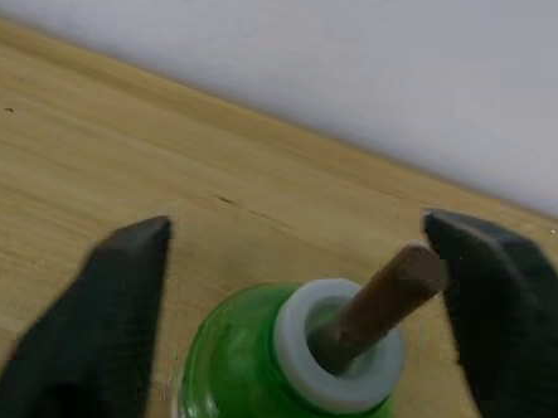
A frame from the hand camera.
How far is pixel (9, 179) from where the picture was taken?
14.2 cm.

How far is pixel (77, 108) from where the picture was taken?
16.8 cm.

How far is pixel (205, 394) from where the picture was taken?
9.9 cm.

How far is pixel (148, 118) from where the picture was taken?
17.6 cm.

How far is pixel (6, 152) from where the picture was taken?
14.7 cm.

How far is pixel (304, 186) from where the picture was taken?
18.3 cm.

